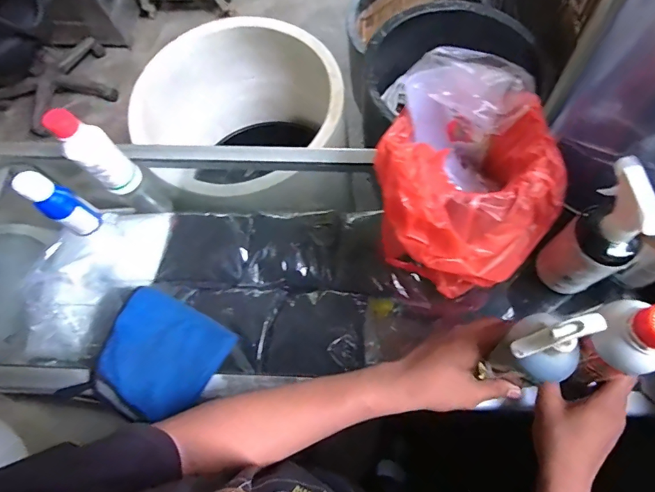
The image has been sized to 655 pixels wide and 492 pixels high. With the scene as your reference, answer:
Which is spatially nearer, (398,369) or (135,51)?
(398,369)

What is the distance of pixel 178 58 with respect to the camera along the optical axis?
1.017 meters

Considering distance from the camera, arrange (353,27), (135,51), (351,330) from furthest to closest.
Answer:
(135,51) → (353,27) → (351,330)

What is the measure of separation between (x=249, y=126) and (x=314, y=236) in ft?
2.182

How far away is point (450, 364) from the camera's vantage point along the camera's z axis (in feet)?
1.380

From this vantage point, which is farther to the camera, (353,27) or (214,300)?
(353,27)

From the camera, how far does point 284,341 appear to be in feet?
2.385

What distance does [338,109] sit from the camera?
36.47 inches

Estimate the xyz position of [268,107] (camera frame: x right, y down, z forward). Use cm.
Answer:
(-17.8, -43.0, 131.5)

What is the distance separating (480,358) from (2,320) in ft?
3.880

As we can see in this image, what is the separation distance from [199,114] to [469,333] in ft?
3.306

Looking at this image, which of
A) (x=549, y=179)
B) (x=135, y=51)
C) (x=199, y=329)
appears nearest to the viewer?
(x=549, y=179)

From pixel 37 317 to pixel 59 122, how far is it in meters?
0.399

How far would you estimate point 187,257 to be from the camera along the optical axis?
810 mm

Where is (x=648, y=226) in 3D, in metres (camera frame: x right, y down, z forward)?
(0.296, -0.018, 0.352)

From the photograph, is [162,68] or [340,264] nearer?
[340,264]

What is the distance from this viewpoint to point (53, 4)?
1740mm

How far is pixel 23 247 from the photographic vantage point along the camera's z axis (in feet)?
3.568

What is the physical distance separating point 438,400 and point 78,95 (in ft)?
7.287

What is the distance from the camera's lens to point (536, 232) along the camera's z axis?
0.466 metres

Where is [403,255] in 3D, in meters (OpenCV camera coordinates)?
(0.103, 0.013, 0.545)

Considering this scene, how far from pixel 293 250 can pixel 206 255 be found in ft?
0.546

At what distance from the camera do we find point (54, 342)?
29.59 inches
